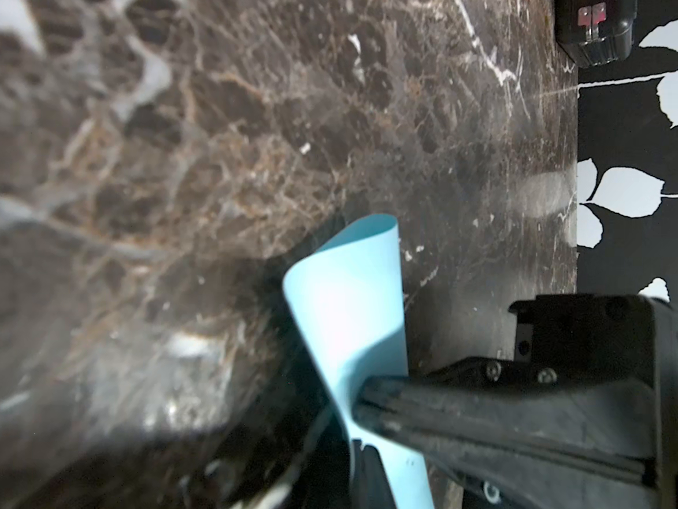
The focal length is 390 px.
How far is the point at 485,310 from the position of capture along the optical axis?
20.4cm

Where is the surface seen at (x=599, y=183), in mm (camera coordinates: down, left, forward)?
(-111, -433, 623)

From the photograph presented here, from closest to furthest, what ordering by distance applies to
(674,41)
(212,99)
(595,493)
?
(212,99), (595,493), (674,41)

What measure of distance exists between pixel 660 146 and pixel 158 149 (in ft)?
2.423

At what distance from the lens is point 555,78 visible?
1.237ft

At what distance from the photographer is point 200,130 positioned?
6.6 cm

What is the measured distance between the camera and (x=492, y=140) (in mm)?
206

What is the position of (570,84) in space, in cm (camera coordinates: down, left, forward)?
(-20.3, -29.4, 47.5)

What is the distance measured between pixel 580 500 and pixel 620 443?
0.69 inches

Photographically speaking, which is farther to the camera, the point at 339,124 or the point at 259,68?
the point at 339,124

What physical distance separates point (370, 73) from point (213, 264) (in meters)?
0.069

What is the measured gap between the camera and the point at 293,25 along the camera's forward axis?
0.272 ft

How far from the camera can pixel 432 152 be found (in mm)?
142

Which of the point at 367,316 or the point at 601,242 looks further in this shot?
the point at 601,242

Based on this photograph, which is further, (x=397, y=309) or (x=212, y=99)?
(x=397, y=309)

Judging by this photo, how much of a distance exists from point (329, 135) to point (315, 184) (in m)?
0.013

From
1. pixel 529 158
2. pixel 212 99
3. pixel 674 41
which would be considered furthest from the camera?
pixel 674 41

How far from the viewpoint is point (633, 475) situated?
0.299 feet

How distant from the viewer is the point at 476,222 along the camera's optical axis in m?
0.188

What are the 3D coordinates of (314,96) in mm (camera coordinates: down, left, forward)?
(-34, 5, 89)

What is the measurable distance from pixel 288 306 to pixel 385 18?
0.084 meters

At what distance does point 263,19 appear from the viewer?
76 mm

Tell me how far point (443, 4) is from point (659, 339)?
0.130 meters
